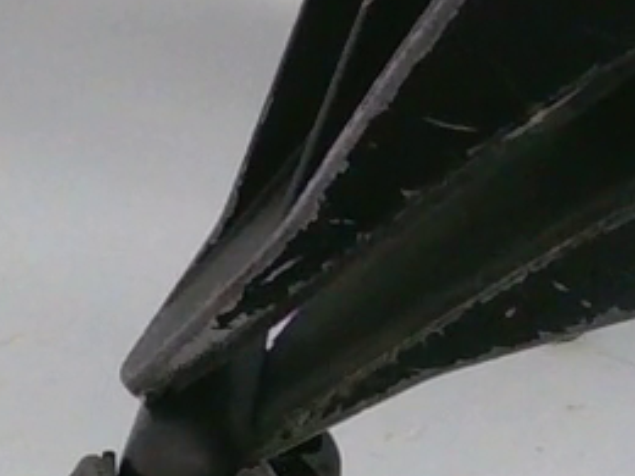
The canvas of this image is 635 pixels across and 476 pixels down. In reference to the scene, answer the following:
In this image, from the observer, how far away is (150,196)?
0.50 metres

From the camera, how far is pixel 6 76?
0.53 m

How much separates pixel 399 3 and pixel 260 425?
0.06 metres

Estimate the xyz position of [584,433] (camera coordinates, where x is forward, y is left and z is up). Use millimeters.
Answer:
(464, -114, -85)

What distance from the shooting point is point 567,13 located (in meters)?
0.10

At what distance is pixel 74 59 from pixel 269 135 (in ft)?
1.31

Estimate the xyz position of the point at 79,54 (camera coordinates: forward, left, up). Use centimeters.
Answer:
(53.8, 12.3, 9.3)

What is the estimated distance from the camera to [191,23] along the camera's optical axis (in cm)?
55.4

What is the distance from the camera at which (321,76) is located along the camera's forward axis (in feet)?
0.52

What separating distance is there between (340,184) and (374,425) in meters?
0.34

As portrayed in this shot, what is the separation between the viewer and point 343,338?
0.14m

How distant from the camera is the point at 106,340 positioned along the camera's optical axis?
46.2 centimetres

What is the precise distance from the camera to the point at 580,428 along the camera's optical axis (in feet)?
1.52

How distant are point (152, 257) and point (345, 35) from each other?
337 mm

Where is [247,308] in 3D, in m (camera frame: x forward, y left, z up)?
(0.134, 0.009, -0.009)

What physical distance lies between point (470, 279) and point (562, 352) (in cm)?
37.4

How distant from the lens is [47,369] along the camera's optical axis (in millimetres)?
452
